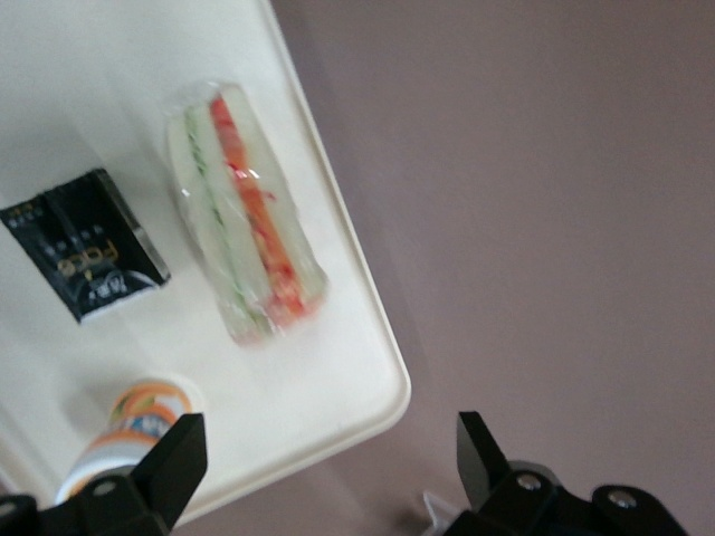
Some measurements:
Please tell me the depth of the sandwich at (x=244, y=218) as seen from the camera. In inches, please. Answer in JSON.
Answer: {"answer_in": 9}
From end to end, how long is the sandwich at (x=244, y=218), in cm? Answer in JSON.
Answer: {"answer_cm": 13}
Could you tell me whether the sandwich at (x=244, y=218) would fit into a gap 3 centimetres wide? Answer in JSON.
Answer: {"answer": false}
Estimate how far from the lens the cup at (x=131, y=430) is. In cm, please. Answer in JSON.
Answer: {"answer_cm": 23}
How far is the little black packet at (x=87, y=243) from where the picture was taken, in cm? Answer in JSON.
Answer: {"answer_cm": 23}
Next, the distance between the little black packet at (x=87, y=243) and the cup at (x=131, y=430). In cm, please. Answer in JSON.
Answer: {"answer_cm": 11}
